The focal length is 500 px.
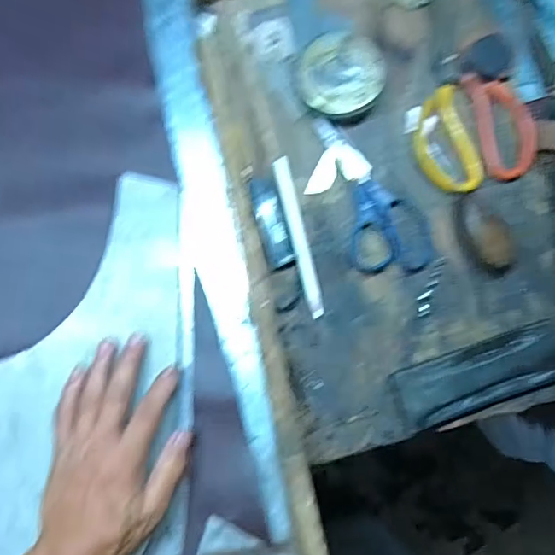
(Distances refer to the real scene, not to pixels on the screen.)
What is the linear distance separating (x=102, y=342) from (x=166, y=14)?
286 millimetres

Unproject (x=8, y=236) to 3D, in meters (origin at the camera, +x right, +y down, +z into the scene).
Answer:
(-0.227, -0.035, 0.426)

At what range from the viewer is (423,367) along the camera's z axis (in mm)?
435

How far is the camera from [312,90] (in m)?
0.44

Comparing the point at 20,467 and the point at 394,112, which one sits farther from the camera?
the point at 394,112

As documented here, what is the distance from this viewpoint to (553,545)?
1.29 m

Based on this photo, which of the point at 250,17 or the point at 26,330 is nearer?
the point at 26,330

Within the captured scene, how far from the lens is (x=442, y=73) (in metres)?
0.46

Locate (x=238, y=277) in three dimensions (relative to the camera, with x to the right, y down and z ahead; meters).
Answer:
(-0.032, 0.000, 0.419)

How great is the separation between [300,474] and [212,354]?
119 mm

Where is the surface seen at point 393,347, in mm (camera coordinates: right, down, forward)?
(101, 61, 440)

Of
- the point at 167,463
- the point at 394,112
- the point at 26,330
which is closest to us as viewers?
the point at 167,463

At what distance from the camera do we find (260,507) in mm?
393

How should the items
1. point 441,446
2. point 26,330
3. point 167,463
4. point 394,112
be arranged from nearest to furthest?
point 167,463
point 26,330
point 394,112
point 441,446

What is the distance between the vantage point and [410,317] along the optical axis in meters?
0.44

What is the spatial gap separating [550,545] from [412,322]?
121.3 centimetres

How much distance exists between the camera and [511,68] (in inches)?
18.47

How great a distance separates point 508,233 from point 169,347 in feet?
1.01

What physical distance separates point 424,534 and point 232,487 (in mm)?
1125

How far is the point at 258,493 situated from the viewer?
39.5 cm

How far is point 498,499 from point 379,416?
110.6cm

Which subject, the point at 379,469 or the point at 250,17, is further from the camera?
the point at 379,469

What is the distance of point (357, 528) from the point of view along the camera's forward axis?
1347 mm
